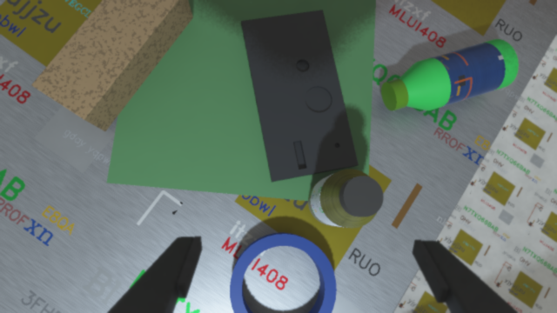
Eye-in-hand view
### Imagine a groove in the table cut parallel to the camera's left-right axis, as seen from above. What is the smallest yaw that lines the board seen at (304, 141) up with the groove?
79 degrees

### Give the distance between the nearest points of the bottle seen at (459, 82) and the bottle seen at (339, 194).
8.4 centimeters

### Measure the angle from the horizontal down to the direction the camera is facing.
80 degrees

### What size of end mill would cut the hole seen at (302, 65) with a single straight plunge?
1.4 centimeters

